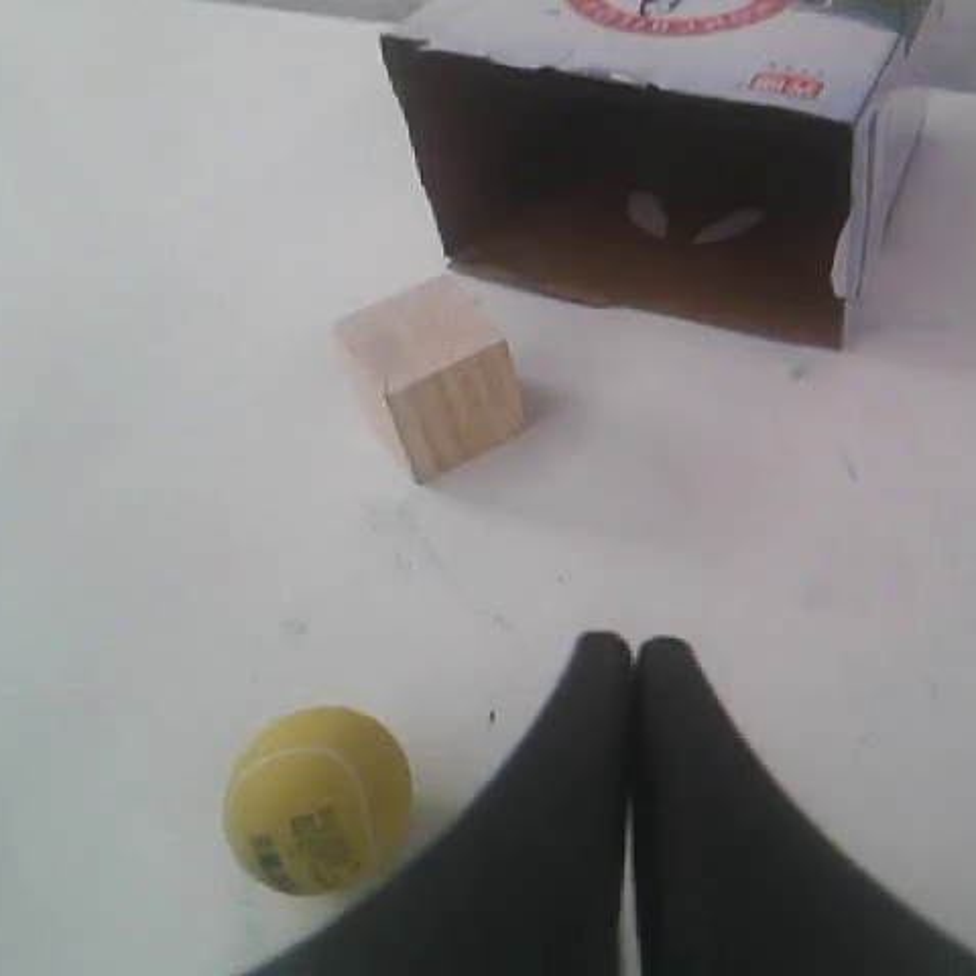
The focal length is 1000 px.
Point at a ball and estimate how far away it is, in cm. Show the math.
Location: (316, 800)
Endpoints: (224, 801), (411, 801)
Size in the image = 411 - 224 = 187 px
True size ≈ 5.8 cm
Distance from the camera = focal length × true size / size in the image = 1000 × 5.8 / 187 = 31.0 cm
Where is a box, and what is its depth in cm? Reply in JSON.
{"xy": [657, 171], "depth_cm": 63.0}
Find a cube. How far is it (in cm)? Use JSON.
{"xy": [430, 375], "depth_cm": 42.8}
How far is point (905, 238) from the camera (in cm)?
57.4
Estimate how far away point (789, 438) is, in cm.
47.3
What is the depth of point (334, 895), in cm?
34.2
